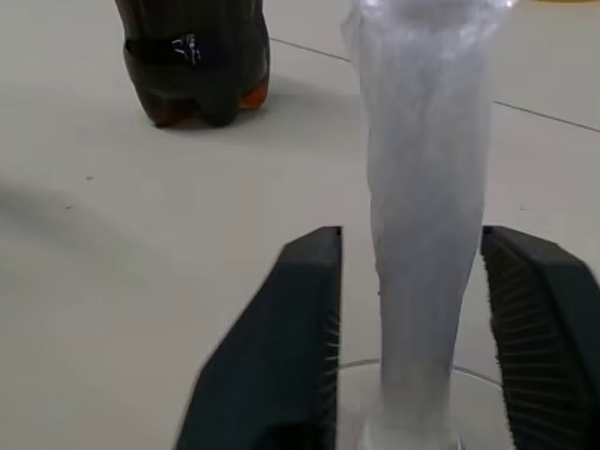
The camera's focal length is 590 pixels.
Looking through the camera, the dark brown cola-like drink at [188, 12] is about 23.5 centimetres away.
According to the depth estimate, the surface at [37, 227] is 20.5 centimetres from the camera.
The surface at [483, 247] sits 8.6 centimetres from the camera.
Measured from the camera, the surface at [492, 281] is 8.4 centimetres away.
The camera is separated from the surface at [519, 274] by 7.5 centimetres.
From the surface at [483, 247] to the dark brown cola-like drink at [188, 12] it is 18.8 centimetres.
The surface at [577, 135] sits 25.0 centimetres from the camera.
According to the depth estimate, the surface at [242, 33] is 25.1 centimetres from the camera.
